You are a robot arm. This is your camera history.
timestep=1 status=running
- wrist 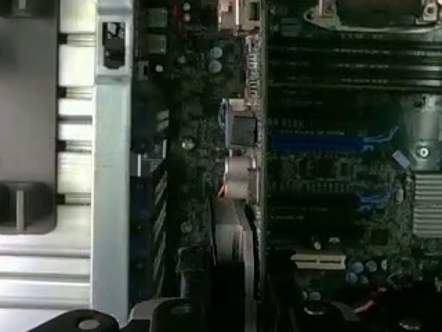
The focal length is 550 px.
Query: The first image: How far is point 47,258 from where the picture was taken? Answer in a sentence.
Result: The depth is 0.413 metres.
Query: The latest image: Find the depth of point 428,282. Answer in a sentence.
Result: That's 0.401 metres.
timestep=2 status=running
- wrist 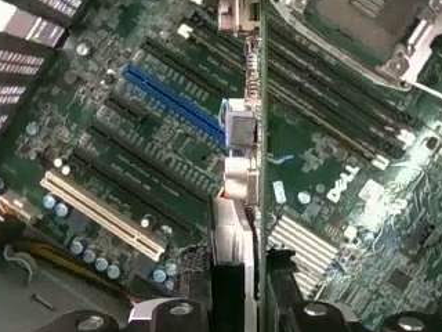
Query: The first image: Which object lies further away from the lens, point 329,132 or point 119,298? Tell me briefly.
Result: Point 329,132, I'd say.
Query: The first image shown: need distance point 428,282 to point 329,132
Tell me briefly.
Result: Estimated: 0.130 metres.
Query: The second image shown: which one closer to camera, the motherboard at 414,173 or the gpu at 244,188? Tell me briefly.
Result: The gpu, it seems.
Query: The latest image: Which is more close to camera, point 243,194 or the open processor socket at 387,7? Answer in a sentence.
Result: The closer one is point 243,194.
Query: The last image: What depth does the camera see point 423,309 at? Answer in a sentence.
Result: I'd say 0.354 metres.
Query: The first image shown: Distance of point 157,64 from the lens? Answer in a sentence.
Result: That's 0.373 metres.
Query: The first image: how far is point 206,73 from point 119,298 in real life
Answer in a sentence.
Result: It comes to 0.187 metres.
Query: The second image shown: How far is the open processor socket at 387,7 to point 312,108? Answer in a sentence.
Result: I get 0.076 metres.
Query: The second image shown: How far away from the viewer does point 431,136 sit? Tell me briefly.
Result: 0.339 metres from the camera.
